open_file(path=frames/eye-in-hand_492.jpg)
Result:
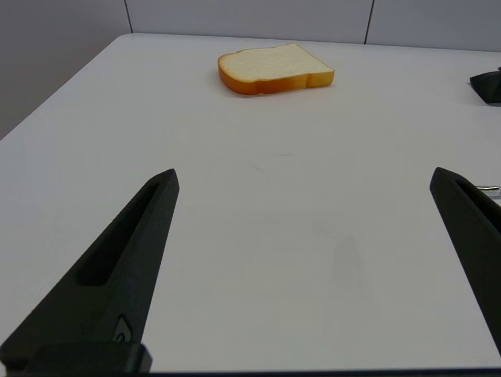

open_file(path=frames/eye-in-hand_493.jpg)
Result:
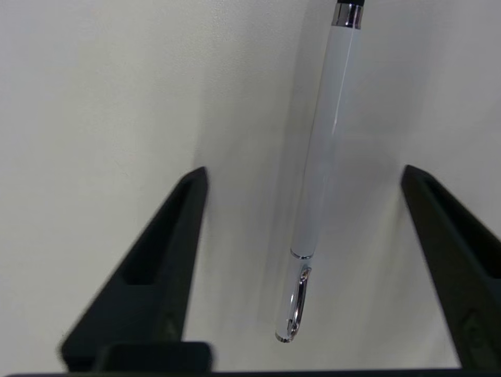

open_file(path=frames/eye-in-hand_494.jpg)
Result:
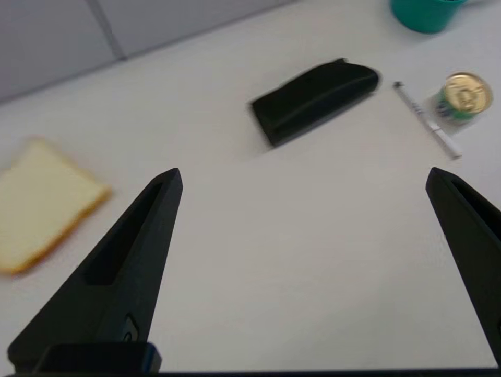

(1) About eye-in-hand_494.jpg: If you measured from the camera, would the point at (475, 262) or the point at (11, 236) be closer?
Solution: point at (475, 262)
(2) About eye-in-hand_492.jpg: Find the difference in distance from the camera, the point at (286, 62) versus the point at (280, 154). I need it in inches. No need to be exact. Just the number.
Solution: 5
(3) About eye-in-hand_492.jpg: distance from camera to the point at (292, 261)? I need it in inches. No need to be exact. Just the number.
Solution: 9
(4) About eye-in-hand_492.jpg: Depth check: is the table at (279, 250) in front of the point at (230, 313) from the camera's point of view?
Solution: Nope.
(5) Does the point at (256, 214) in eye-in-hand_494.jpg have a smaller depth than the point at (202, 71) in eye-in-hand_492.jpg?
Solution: Yep.
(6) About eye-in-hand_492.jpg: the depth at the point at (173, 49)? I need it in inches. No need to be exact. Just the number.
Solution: 21
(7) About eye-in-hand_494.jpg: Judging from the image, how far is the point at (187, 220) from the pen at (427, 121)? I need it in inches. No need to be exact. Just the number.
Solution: 14
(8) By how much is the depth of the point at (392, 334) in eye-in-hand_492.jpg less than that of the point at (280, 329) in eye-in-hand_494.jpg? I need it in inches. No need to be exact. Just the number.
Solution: 7
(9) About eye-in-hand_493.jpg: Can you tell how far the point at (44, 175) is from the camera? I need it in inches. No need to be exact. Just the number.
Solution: 5
